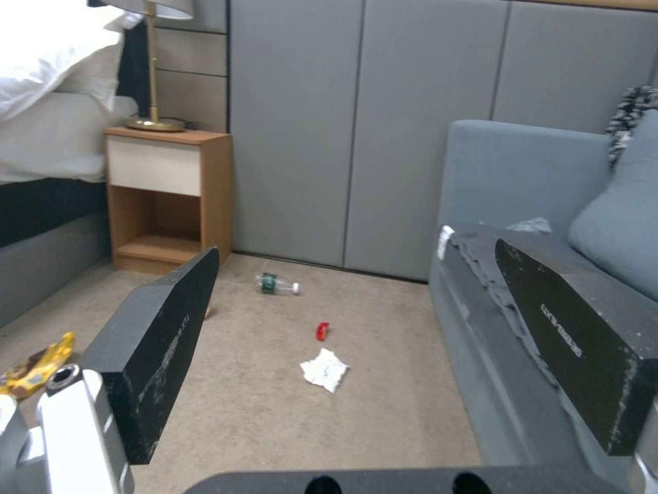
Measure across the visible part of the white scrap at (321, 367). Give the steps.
Physical size ≈ 10.2 cm
Edges: (310, 361), (340, 378)
Size in the image = √((340 − 310)² + (378 − 361)²) = 34 px
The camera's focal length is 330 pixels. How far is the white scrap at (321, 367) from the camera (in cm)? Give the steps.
Distance from the camera = focal length × physical size ÷ size in the image = 330 × 10.2 ÷ 34 = 99.0 cm
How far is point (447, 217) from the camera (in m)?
1.299
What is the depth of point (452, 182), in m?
1.271
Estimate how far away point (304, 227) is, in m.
1.571
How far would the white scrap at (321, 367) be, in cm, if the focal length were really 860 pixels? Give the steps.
Distance from the camera = focal length × physical size ÷ size in the image = 860 × 10.2 ÷ 34 = 258.0 cm
